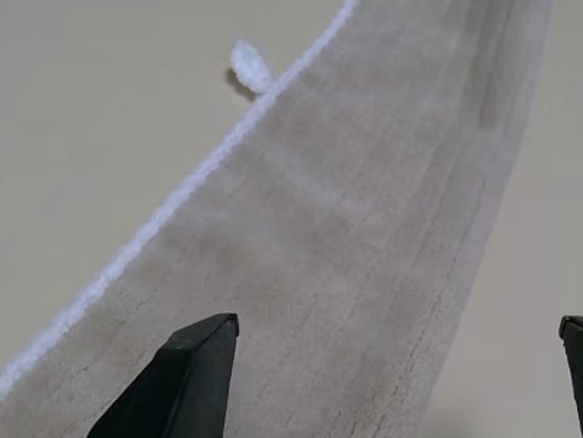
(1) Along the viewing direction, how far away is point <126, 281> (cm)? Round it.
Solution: 21 centimeters
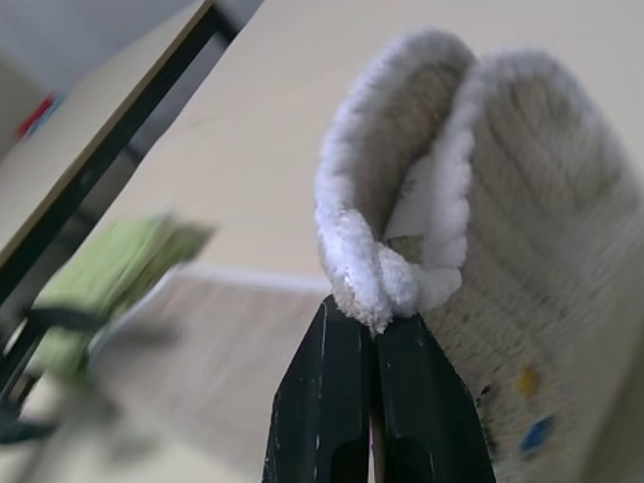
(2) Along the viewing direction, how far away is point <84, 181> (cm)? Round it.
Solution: 100 centimeters
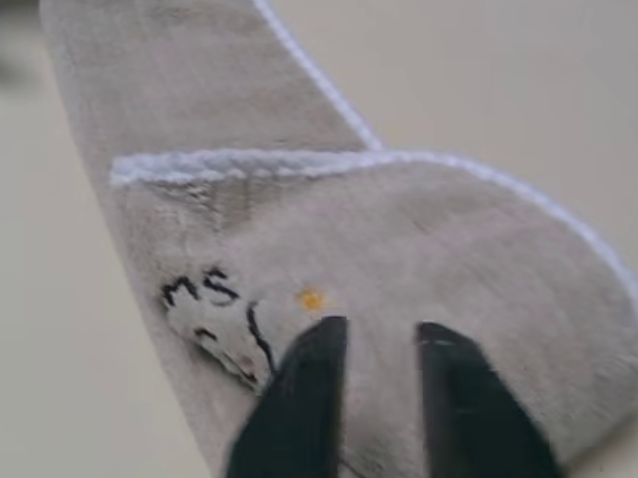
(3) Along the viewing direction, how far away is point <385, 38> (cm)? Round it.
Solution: 36 centimeters
